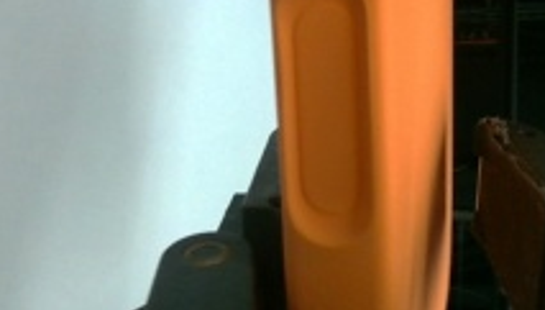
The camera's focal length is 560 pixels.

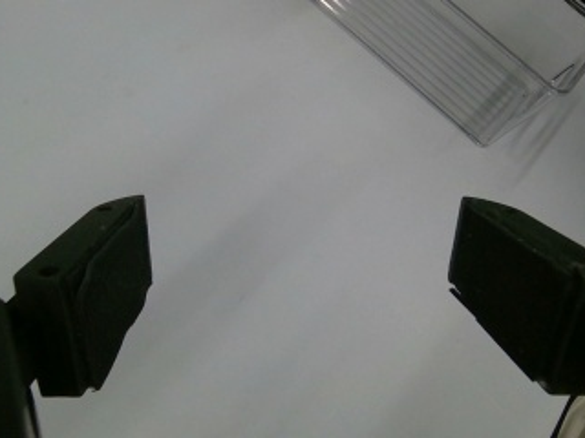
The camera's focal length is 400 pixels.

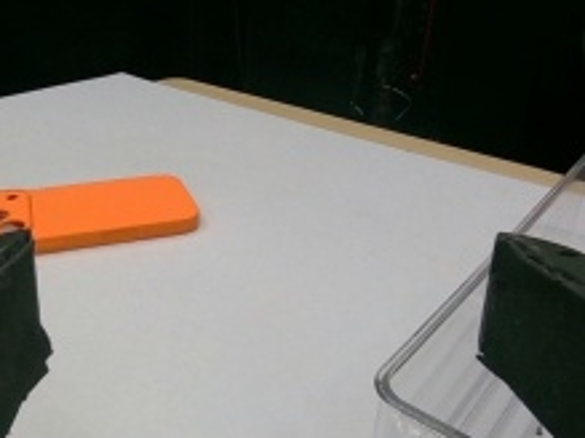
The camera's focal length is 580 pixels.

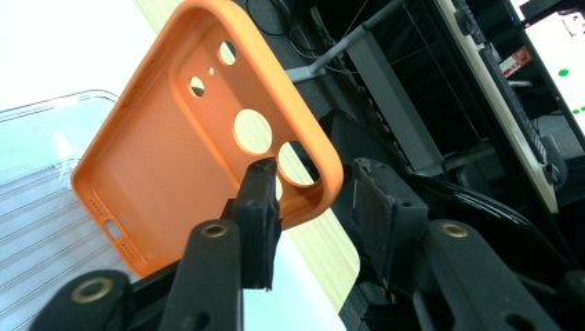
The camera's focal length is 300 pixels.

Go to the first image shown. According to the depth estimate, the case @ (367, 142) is 1.8 inches from the camera.
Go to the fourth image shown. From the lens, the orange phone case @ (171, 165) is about 4.7 inches away.
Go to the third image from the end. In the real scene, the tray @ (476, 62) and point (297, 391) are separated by 12.5 inches, point to point.
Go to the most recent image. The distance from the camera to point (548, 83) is 44.0 inches.
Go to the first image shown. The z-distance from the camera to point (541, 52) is 78.2 inches.
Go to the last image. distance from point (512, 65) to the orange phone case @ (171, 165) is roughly 58.8 inches
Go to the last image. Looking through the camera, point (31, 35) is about 7.5 inches away.
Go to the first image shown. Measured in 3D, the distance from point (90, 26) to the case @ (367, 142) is 6.7 inches.
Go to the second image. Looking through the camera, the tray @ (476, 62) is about 14.2 inches away.
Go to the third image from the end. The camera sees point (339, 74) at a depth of 12.7 inches.
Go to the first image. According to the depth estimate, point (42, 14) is 7.1 inches from the camera.
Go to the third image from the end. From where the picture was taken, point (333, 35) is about 13.2 inches away.
